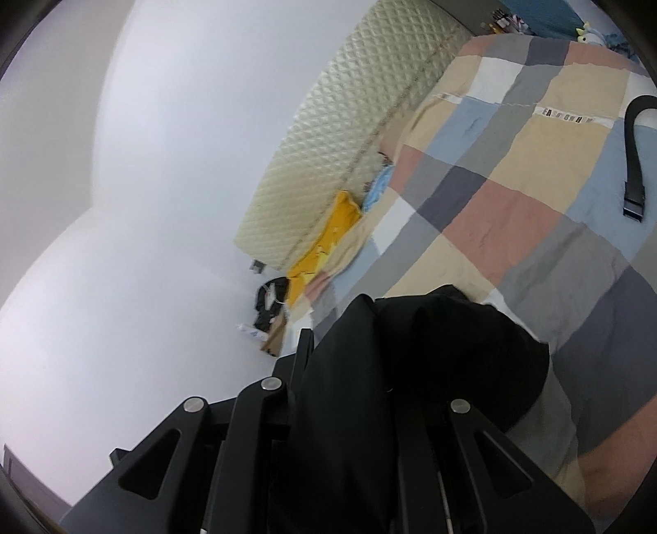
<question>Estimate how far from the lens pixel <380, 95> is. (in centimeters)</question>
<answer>88.5 centimeters</answer>
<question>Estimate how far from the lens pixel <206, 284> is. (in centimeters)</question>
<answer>178.1 centimeters</answer>
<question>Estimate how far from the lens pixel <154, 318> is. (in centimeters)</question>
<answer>139.0 centimeters</answer>
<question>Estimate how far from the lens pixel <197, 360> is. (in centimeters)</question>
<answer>140.9 centimeters</answer>
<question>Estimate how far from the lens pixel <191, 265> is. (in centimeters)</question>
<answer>179.4 centimeters</answer>
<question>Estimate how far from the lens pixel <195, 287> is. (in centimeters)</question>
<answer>171.4 centimeters</answer>
